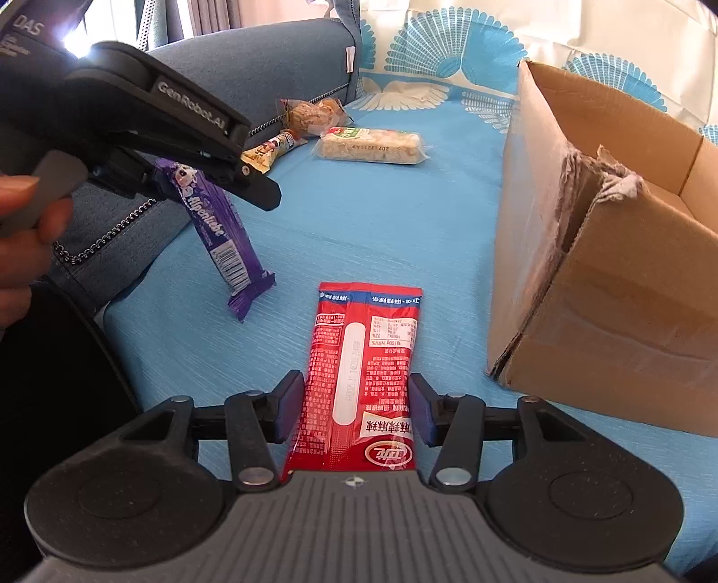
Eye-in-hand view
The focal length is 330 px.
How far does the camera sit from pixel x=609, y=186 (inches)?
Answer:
2.9 inches.
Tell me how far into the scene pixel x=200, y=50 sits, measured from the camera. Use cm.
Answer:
26.2 centimetres.
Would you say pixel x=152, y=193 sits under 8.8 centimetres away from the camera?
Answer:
No.
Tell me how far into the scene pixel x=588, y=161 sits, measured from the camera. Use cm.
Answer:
7.9 centimetres.
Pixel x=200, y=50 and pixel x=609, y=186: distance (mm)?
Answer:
392 millimetres.
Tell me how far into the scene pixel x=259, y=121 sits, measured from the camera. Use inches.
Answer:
13.9 inches.
